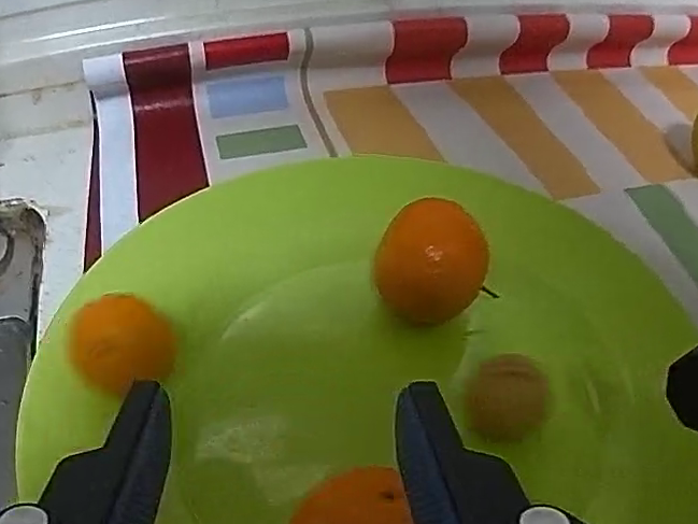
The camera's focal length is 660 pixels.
If every pixel's x were replaced by width minus x, which side would the striped cloth at (x=580, y=109) land on, left or right?
Left.
To drag the striped cloth at (x=580, y=109) toward the centre of the photo, which way should it be pulled, left or right?
Left.
